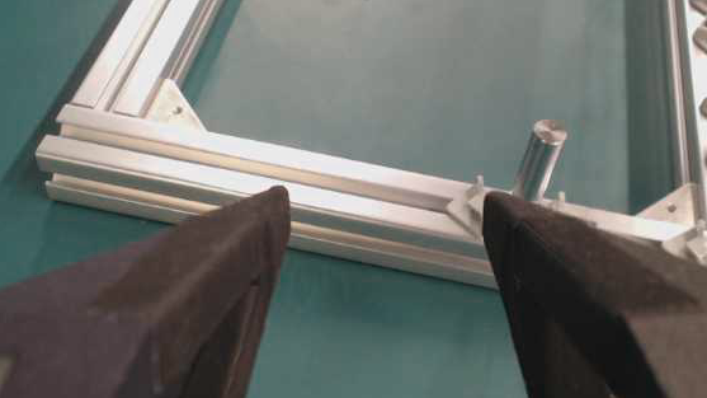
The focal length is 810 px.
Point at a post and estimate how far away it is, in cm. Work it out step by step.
Location: (547, 141)
Endpoints: (525, 154), (555, 165)
Span in the image = sqrt((555 - 525)^2 + (165 - 154)^2) = 32 px
True span: about 1.1 cm
Distance from the camera = focal length * true span / span in the image = 810 * 1.1 / 32 = 27.8 cm
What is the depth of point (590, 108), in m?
0.41
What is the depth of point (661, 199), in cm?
37.6
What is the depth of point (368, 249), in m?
0.33
